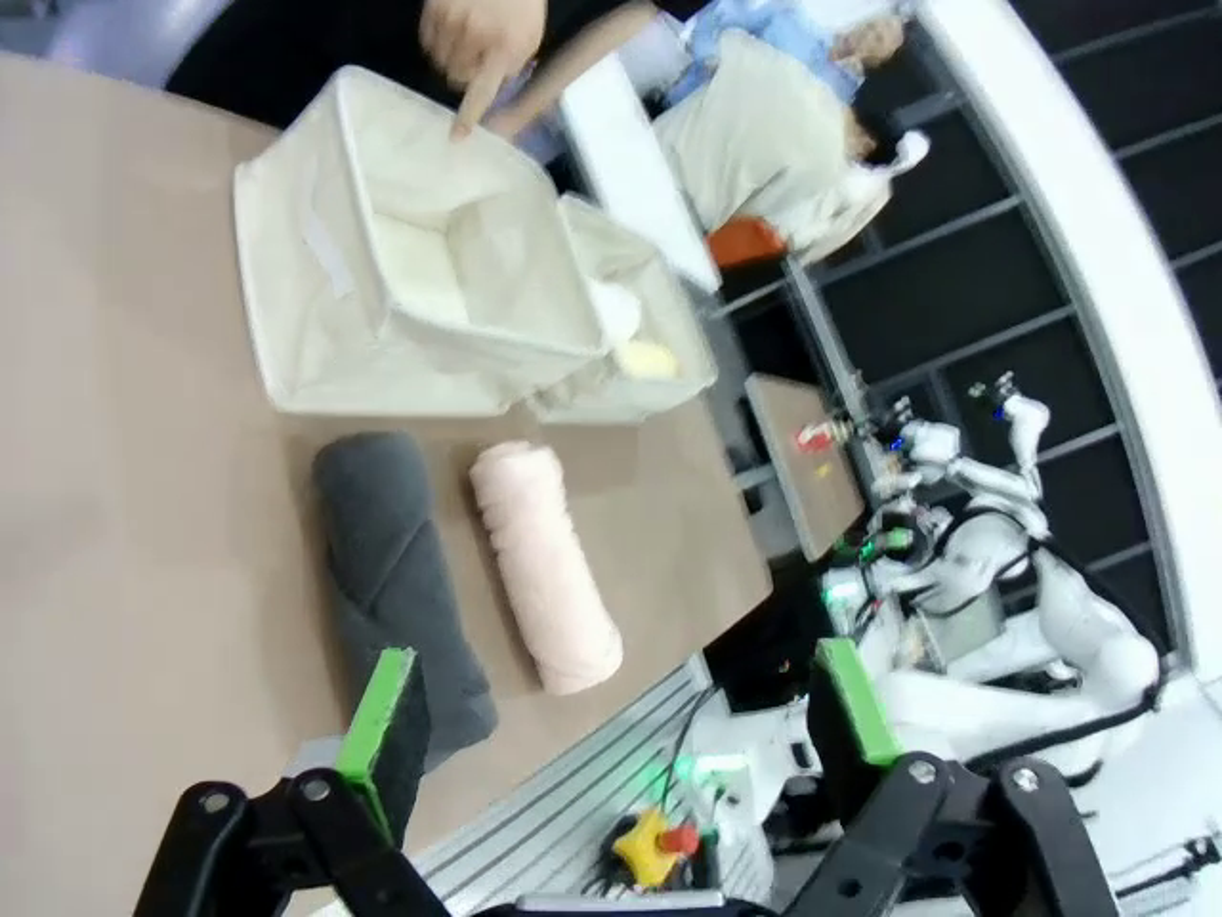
Can I get the width of the peach towel @ 569,635?
=> roughly 7 centimetres
Which is the far one, the peach towel @ 569,635 or the dark grey towel @ 371,478?
=> the peach towel
Determine the length of the peach towel @ 569,635.
=> roughly 21 centimetres
